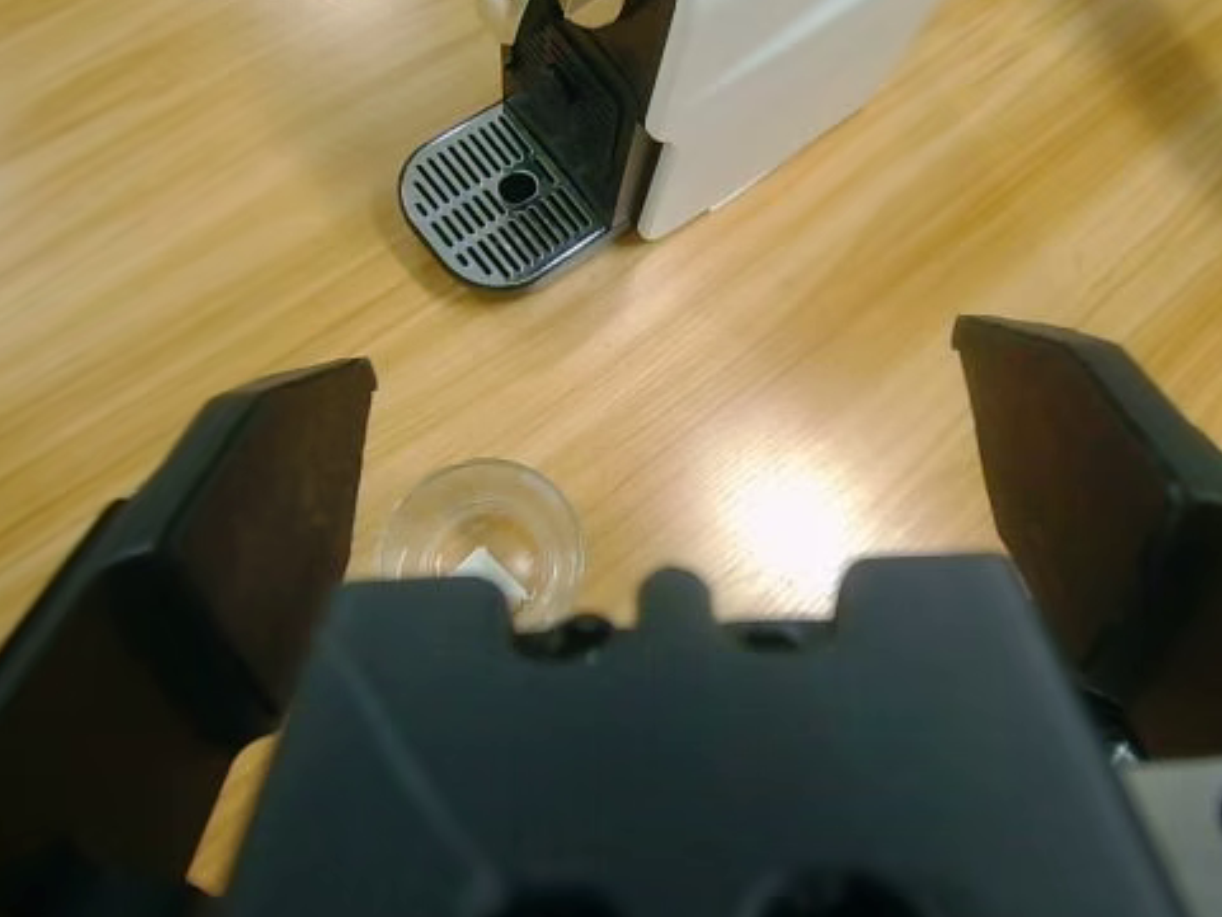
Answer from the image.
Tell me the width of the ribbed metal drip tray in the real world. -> Best guess: 0.073 m.
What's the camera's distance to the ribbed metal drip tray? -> That's 0.355 m.
